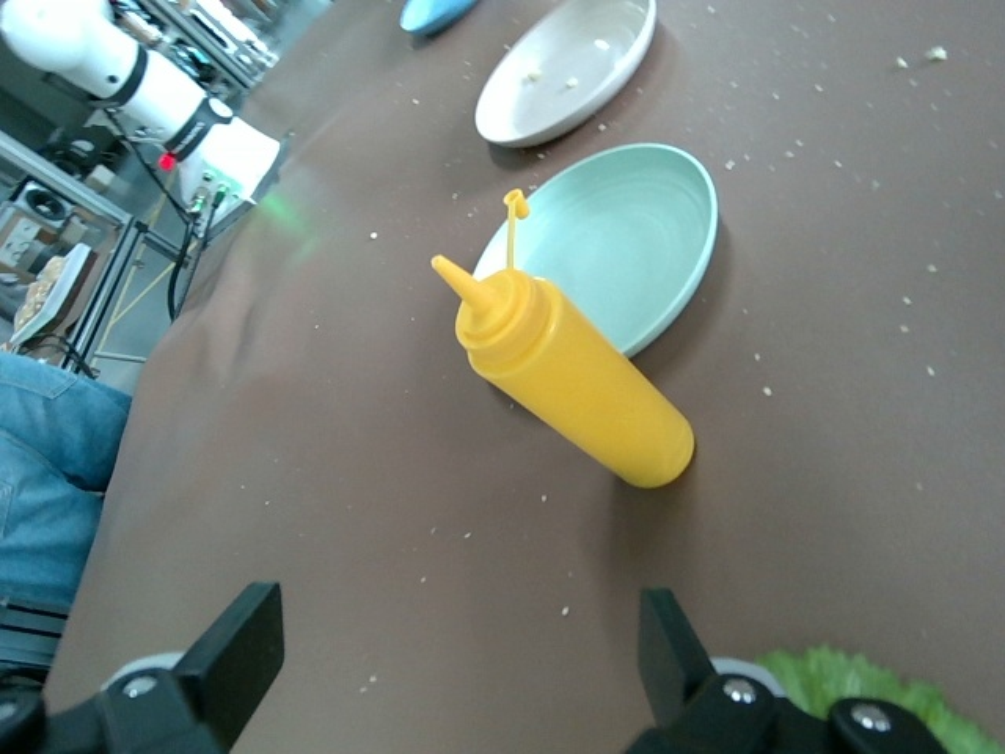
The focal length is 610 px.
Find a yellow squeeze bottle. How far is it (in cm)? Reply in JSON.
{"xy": [531, 344], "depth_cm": 23.1}
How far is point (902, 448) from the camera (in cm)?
26.4
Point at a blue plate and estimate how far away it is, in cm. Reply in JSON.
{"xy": [619, 228], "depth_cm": 43.9}
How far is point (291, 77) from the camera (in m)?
1.39
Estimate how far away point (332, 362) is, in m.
0.61
